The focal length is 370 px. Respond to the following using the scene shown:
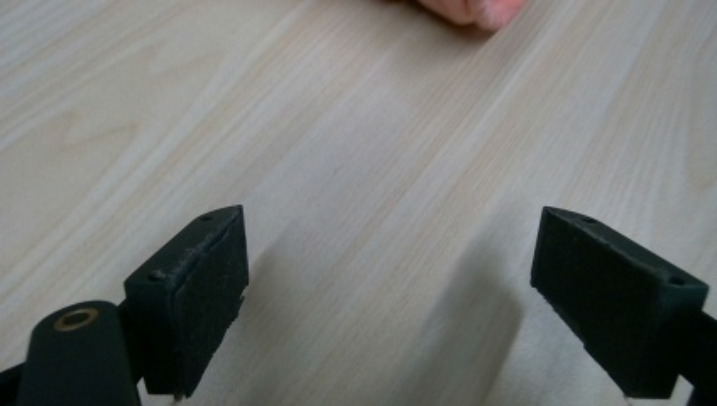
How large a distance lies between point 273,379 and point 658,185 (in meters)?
0.139

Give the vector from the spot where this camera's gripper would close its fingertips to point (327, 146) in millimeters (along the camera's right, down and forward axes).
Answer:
(-20, -27, 12)

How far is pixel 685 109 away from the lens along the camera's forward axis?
0.136m

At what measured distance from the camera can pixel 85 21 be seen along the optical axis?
14.4cm

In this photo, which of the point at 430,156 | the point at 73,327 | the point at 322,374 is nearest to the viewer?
the point at 73,327

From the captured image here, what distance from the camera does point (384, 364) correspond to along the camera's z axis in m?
0.101

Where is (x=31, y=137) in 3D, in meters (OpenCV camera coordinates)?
(-0.111, -0.022, 0.123)

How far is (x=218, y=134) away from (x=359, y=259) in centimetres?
6.5

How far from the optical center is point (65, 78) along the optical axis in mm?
133

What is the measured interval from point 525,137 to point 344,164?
0.065m

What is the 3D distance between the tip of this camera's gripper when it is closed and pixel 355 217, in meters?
0.011

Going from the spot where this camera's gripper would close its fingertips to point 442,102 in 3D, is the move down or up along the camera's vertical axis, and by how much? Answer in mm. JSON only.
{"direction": "up", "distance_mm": 44}

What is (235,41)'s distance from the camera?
142 millimetres

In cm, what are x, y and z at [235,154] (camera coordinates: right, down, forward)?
(-4.1, -1.6, 12.3)

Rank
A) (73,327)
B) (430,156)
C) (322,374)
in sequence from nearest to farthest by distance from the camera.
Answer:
1. (73,327)
2. (322,374)
3. (430,156)

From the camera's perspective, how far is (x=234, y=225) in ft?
0.270

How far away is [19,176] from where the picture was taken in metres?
0.118

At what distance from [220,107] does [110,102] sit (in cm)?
3.9

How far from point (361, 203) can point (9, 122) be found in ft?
0.408

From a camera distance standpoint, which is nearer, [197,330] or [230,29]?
[197,330]

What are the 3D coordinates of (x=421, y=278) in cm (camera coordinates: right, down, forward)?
(1.9, 2.2, 11.0)

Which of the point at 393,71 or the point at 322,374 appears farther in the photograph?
the point at 393,71

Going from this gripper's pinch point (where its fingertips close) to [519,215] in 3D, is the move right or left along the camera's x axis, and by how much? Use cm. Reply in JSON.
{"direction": "right", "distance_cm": 4.3}

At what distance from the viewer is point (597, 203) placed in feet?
0.396

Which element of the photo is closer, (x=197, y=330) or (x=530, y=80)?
(x=197, y=330)

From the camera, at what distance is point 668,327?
0.061m

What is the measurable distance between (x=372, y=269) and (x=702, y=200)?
0.114 meters
